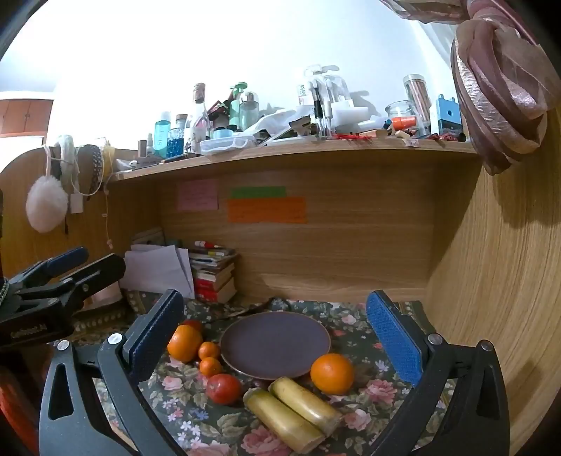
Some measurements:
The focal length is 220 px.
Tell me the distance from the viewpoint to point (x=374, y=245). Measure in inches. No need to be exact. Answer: 19 inches
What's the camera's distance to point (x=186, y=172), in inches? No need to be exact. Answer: 16 inches
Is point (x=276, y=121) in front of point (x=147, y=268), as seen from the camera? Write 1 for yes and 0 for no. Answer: 1
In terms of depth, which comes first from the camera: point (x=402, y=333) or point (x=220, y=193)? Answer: Point (x=402, y=333)
